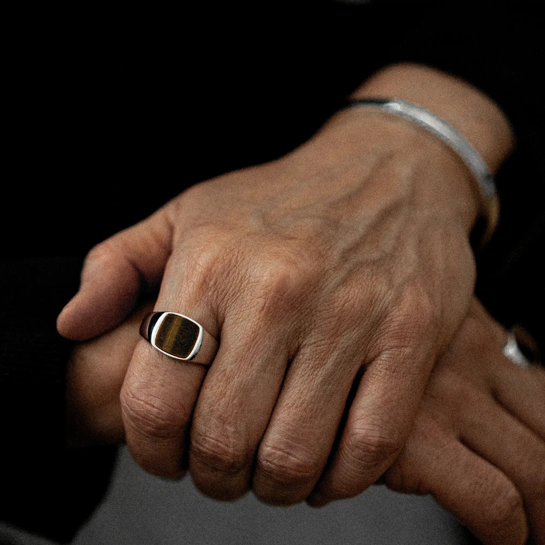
Q1. Which is nearest the camera out of the polished ring band at column 178, row 337 and the bracelet?
A1. the polished ring band

Q2. Need depth of the tiger eye stone from the camera. No need to be exact.
A2. 8 inches

